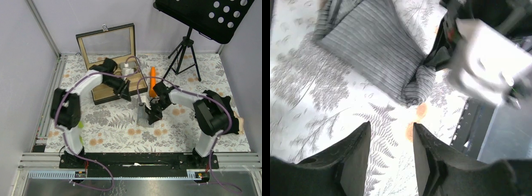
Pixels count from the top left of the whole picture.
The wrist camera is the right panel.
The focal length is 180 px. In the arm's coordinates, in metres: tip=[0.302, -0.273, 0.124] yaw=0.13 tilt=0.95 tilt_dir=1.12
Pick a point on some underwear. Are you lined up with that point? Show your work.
Underwear: at (372, 47)
Spot straight below the gripper: (339, 109)
Error right in the image: about 0.046 m
Error up in the image: about 0.085 m
Image right, in the arm's axes = (cos(yaw), sin(yaw)) = (cos(0.13), sin(0.13)) = (0.992, 0.130)
Image up, in the arm's axes = (-sin(yaw), cos(yaw)) = (-0.130, 0.992)
Move = error right * image right + error up * image up = 0.046 * (0.992, 0.130) + 0.085 * (-0.130, 0.992) = (0.035, 0.090) m
New position = tip + move = (0.302, -0.273) + (0.035, 0.090) = (0.337, -0.183) m
Distance to move = sqrt(0.035^2 + 0.090^2) = 0.097 m
Lined up (within 0.02 m)? 0.097 >= 0.02, so no
